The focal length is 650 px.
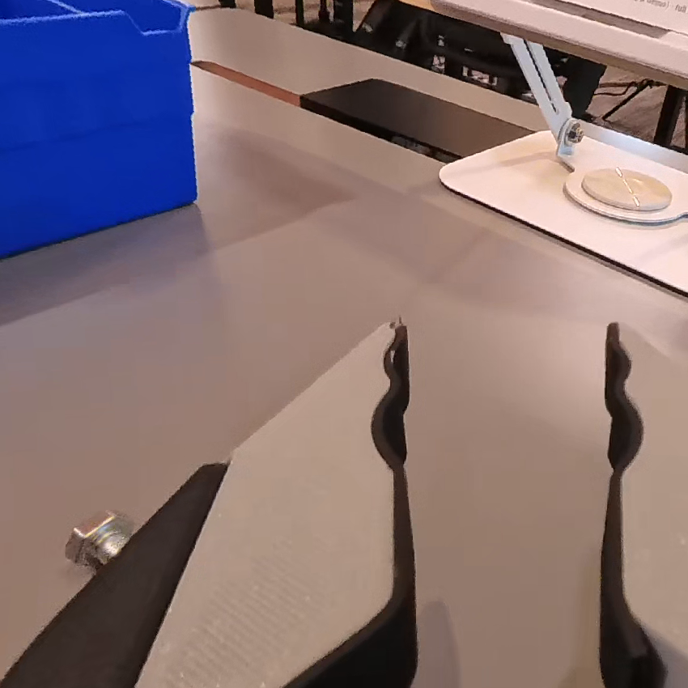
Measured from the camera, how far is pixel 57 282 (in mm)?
353

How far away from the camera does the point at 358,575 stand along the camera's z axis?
7.6cm

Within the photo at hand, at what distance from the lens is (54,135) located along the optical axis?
351 millimetres

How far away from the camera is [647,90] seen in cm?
312.8

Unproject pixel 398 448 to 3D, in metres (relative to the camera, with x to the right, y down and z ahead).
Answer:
(0.011, 0.019, 0.111)

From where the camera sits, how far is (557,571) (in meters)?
0.200

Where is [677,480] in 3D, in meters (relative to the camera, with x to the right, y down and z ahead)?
(0.046, 0.019, 0.080)

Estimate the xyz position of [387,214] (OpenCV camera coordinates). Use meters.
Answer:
(0.033, -0.076, 0.412)

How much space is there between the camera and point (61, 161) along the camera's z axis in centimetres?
36.0

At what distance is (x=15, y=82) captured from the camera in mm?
329

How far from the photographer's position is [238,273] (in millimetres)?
358

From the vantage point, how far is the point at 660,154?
0.505m
